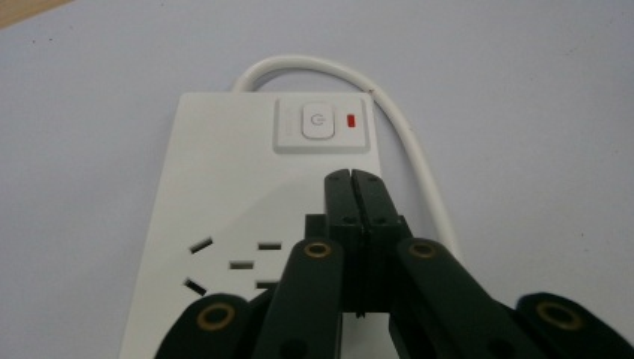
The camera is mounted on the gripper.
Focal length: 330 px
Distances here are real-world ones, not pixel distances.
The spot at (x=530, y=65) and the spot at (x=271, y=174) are 6.8 inches apart.
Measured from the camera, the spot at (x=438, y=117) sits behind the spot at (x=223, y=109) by 1.3 inches.
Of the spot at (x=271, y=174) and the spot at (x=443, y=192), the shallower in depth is the spot at (x=271, y=174).
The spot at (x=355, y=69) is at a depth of 7.3 inches.
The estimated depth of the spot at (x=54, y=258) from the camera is 5.2 inches.
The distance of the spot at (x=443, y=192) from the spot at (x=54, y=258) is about 6.6 inches.
